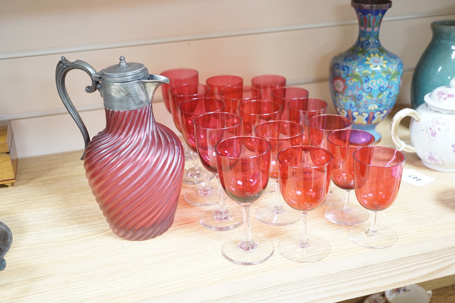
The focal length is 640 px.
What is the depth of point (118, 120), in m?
0.75
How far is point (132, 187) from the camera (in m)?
0.74
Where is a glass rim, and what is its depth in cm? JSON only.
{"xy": [311, 148], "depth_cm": 75.2}
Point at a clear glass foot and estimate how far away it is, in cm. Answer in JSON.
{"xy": [247, 250], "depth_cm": 75.6}
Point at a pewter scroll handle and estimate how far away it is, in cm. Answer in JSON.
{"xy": [65, 97], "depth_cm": 76.3}
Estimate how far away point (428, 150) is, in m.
0.89
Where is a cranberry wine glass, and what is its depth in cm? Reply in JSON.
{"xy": [245, 191], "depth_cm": 72.2}
